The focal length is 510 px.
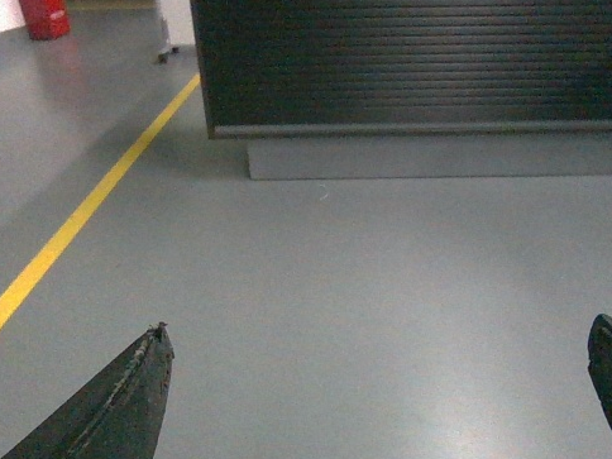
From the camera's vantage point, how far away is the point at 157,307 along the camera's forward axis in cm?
104.4

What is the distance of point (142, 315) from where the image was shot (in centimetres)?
102.7

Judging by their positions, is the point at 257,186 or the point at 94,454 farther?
the point at 257,186

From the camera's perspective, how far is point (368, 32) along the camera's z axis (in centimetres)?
121.8

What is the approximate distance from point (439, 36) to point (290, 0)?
0.366 meters

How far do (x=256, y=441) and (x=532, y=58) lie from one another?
1.086 m

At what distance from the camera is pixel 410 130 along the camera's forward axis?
1329 mm

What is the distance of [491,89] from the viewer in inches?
50.05

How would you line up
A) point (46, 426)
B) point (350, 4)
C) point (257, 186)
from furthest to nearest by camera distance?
point (257, 186), point (350, 4), point (46, 426)

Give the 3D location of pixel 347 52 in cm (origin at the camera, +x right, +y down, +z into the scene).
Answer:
(10.2, -43.5, 124.5)

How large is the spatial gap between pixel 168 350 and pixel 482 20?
1.290 metres

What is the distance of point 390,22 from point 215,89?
464mm

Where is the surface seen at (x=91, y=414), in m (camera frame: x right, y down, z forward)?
(-0.032, 0.028, 0.077)

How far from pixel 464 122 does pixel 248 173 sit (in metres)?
0.655

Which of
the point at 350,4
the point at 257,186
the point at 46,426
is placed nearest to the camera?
the point at 46,426

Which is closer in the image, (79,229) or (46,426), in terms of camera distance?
(46,426)

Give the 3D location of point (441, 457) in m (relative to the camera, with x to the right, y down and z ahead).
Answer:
(0.195, 0.327, 0.714)

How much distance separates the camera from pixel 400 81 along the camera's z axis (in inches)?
50.08

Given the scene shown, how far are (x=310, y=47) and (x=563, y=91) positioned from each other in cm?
65.3

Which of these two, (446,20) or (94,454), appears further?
(446,20)

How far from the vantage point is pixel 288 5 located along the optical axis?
47.25 inches

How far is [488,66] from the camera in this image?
124.5cm

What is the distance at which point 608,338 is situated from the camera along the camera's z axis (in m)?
0.089
